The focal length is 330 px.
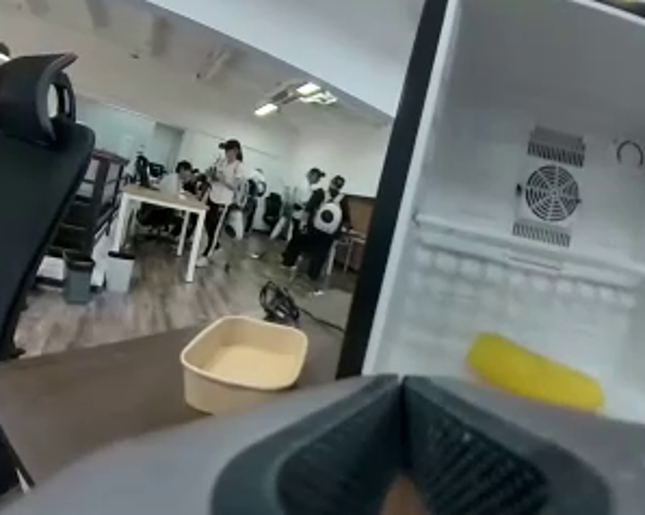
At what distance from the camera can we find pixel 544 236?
0.39m

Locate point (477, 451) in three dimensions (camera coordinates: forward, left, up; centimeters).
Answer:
(7.2, -3.7, -5.1)

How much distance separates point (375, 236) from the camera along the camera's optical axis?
0.851 ft

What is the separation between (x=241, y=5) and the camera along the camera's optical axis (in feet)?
7.38

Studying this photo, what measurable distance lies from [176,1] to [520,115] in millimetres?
2758

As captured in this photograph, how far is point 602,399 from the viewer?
261mm

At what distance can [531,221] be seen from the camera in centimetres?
39.8

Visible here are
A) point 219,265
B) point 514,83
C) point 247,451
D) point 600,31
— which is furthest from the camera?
point 219,265

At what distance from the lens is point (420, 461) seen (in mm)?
100

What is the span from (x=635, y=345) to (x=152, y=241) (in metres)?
4.71

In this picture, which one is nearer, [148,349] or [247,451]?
[247,451]

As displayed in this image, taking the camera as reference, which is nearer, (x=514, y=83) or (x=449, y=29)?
(x=449, y=29)

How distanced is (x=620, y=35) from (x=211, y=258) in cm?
414.8

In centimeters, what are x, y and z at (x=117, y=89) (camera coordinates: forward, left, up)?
(409.6, 301.5, 225.8)

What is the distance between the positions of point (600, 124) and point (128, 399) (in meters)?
0.69

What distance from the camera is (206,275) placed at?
340.1 centimetres

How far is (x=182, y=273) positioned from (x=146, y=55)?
3351 mm

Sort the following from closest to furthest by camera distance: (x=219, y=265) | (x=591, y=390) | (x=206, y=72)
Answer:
(x=591, y=390), (x=219, y=265), (x=206, y=72)

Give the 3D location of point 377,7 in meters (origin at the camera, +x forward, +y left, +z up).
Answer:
(2.806, -0.477, 2.613)

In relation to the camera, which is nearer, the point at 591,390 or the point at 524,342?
the point at 591,390

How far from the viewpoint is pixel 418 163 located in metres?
0.24

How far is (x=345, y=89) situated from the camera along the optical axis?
2945 millimetres

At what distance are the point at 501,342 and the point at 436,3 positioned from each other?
36.7 cm
